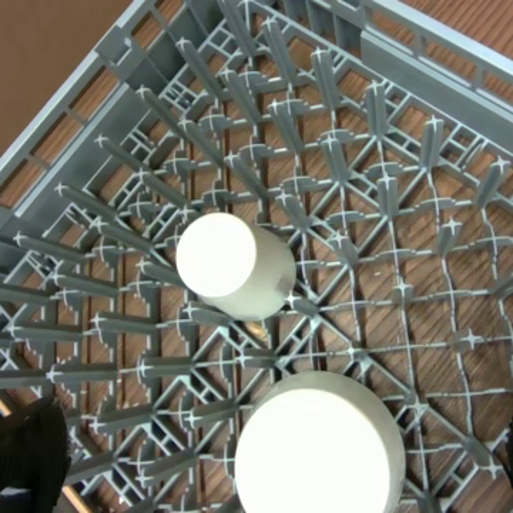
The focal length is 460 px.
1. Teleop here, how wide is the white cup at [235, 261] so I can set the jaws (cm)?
It measures about 6.0 centimeters.
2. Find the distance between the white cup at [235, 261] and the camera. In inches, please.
11.9 inches or so.
